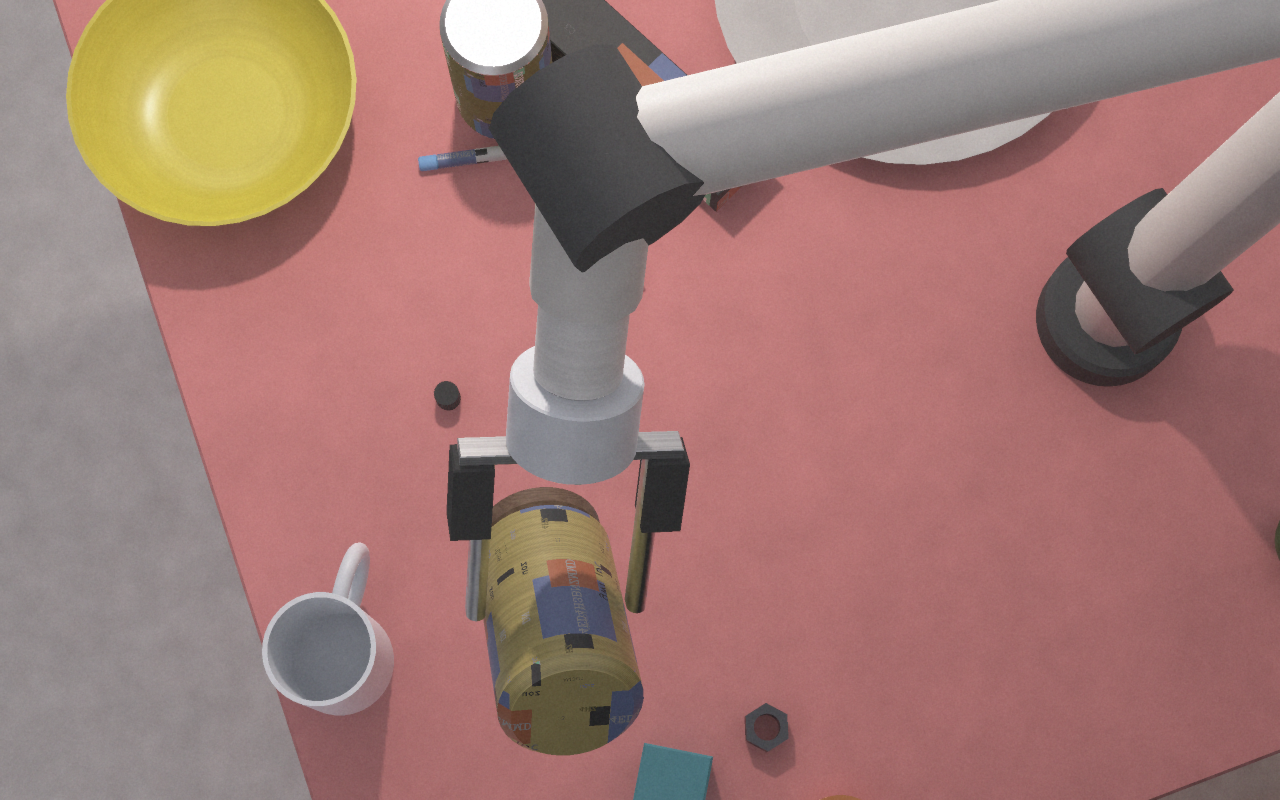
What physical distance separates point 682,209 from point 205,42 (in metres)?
0.565

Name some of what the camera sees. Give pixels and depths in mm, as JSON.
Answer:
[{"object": "cap", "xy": [447, 395], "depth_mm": 1245}, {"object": "nut", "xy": [777, 717], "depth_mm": 1204}]

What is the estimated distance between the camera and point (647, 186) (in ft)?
2.682

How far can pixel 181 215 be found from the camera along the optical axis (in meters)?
1.249

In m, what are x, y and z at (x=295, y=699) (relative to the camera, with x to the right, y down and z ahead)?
(-0.198, 0.173, 1.130)

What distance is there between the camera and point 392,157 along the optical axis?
1.295 m

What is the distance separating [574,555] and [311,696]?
11.18 inches

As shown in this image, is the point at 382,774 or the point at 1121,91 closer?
the point at 1121,91

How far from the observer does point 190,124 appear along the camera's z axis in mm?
1295

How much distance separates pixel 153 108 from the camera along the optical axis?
129.7cm

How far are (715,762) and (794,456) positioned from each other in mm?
199

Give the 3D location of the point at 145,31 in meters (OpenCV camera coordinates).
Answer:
(-0.325, -0.243, 1.291)

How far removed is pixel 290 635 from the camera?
1196 millimetres

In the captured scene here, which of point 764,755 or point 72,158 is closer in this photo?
point 764,755

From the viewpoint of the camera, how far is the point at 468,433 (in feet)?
4.119

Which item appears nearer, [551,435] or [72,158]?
[551,435]

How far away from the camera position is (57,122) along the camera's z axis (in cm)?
224.1

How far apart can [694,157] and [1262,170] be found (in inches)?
13.57
